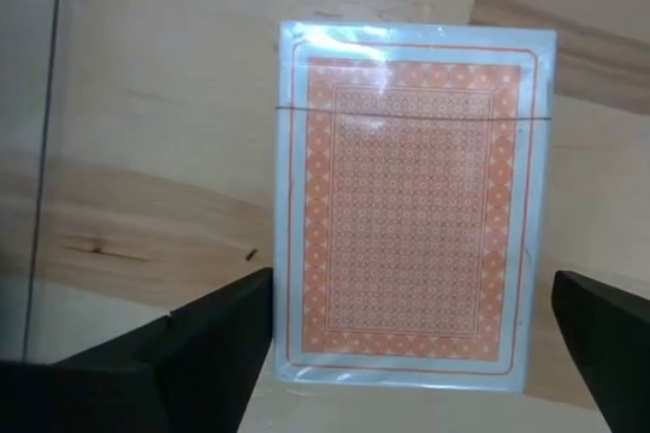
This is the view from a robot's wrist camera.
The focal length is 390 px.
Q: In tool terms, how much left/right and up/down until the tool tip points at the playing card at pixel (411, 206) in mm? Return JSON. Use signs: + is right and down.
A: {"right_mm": -3, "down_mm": -25}
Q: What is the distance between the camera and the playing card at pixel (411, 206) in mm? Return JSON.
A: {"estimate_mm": 97}
